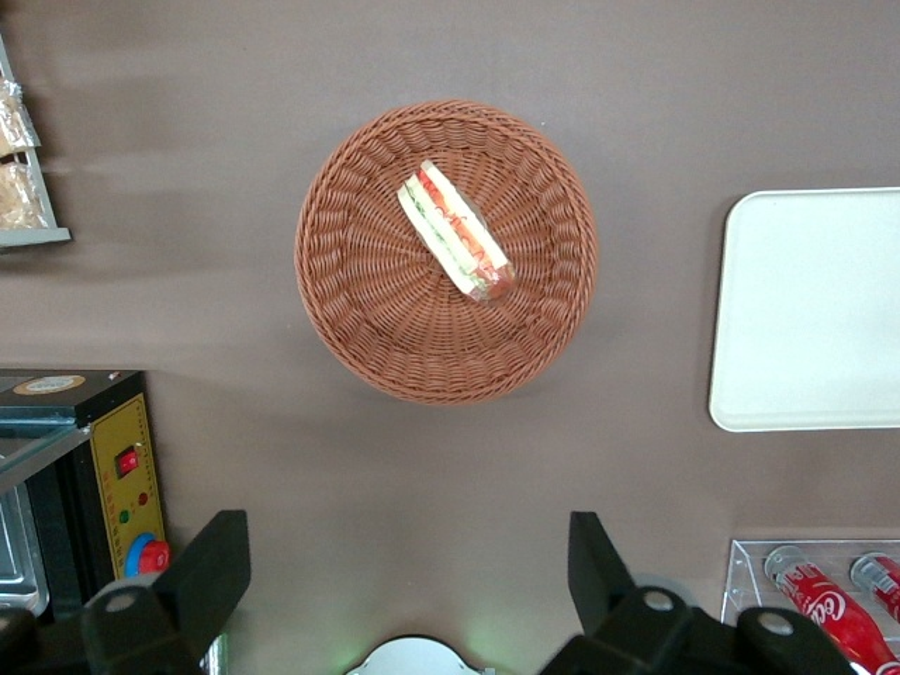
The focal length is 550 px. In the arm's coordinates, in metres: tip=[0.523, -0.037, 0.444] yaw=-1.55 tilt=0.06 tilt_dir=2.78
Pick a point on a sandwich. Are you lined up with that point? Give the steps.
Sandwich: at (453, 229)
Spot straight below the gripper: (449, 303)
Offset right in the image ≈ 0.008 m
Offset up in the image ≈ 0.079 m
Image right, in the arm's axes = (cos(yaw), sin(yaw)) = (cos(-1.55), sin(-1.55)) = (0.021, -1.000)
Image up, in the arm's axes = (-sin(yaw), cos(yaw)) = (1.000, 0.021)
Move = offset right × image right + offset up × image up = 0.008 × (0.021, -1.000) + 0.079 × (1.000, 0.021) = (0.079, -0.006) m
Target = tip + move = (0.523, -0.037) + (0.079, -0.006) = (0.602, -0.043) m
Distance to move = √(0.079² + (-0.006)²) = 0.079 m
Lined up (within 0.02 m)? 0.079 ≥ 0.02, so no
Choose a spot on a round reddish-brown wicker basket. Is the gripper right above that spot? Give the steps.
Round reddish-brown wicker basket: at (352, 281)
Spot straight below the gripper: (449, 303)
Offset right in the image ≈ -0.102 m
Offset up in the image ≈ 0.025 m
Image right, in the arm's axes = (cos(yaw), sin(yaw)) = (cos(-1.55), sin(-1.55)) = (0.021, -1.000)
Image up, in the arm's axes = (-sin(yaw), cos(yaw)) = (1.000, 0.021)
Move = offset right × image right + offset up × image up = -0.102 × (0.021, -1.000) + 0.025 × (1.000, 0.021) = (0.023, 0.103) m
Target = tip + move = (0.523, -0.037) + (0.023, 0.103) = (0.546, 0.066) m
Distance to move = √(0.023² + 0.103²) = 0.106 m
Lined up (within 0.02 m)? 0.106 ≥ 0.02, so no
